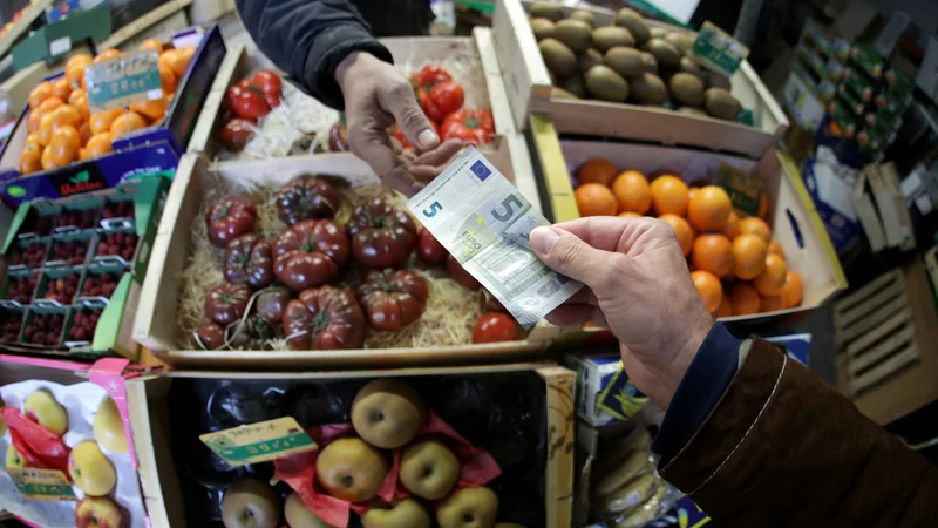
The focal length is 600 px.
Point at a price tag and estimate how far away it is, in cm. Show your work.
Pixel: (259, 441)
Edge pixels: (203, 442), (311, 438)
Span in the image = sqrt((311 - 203)^2 + (442 - 438)^2) = 108 px
Actual span ≈ 10.7 cm
Distance = focal length * actual span / span in the image = 600 * 10.7 / 108 = 59.4 cm
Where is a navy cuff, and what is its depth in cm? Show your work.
Pixel: (698, 392)
Edge pixels: (658, 466), (729, 333)
Span in the image = sqrt((729 - 658)^2 + (466 - 333)^2) = 151 px
Actual span ≈ 10.1 cm
Distance = focal length * actual span / span in the image = 600 * 10.1 / 151 = 40.1 cm
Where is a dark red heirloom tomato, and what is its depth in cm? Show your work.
Pixel: (324, 320)
Edge pixels: (284, 320), (364, 319)
Span in the image = sqrt((364 - 284)^2 + (320 - 319)^2) = 80 px
Actual span ≈ 9.1 cm
Distance = focal length * actual span / span in the image = 600 * 9.1 / 80 = 68.2 cm
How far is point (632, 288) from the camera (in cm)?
41.9
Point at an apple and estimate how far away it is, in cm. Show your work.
Pixel: (387, 413)
Edge pixels: (352, 406), (423, 420)
Span in the image = sqrt((423 - 352)^2 + (420 - 406)^2) = 72 px
Actual span ≈ 7.2 cm
Distance = focal length * actual span / span in the image = 600 * 7.2 / 72 = 60.0 cm
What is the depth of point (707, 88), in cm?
93.0
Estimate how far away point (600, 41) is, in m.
0.92
